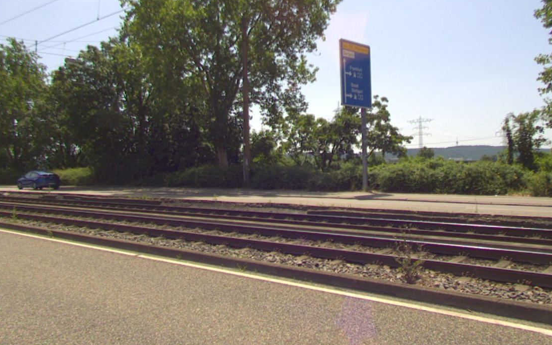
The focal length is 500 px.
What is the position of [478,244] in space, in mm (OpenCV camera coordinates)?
(3442, 1191, 8432)

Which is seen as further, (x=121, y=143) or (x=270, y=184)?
(x=121, y=143)

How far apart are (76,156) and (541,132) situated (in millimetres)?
45553

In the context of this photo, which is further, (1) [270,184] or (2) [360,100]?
(1) [270,184]

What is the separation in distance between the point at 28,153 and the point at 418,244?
186 feet

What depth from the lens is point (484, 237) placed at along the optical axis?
927cm

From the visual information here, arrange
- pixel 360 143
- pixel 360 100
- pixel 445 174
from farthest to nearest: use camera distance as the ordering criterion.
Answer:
1. pixel 360 143
2. pixel 360 100
3. pixel 445 174

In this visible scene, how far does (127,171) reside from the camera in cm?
4237

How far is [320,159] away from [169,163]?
40.2 feet

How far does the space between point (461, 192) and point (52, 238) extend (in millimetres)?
18473

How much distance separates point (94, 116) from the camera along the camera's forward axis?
4275 centimetres

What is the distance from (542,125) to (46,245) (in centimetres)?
2452

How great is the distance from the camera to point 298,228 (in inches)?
486

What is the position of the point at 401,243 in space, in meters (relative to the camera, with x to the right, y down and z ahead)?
(2.34, 1.28, 9.33)

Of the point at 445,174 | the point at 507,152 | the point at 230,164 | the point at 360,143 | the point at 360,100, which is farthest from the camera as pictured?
the point at 230,164

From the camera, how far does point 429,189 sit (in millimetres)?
24715

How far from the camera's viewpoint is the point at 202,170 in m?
40.3

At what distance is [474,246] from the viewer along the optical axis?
332 inches

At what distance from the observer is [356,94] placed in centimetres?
2661

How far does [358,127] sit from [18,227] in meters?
25.4

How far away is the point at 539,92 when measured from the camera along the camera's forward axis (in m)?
24.6

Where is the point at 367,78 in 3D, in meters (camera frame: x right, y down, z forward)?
(5.00, -4.99, 27.15)
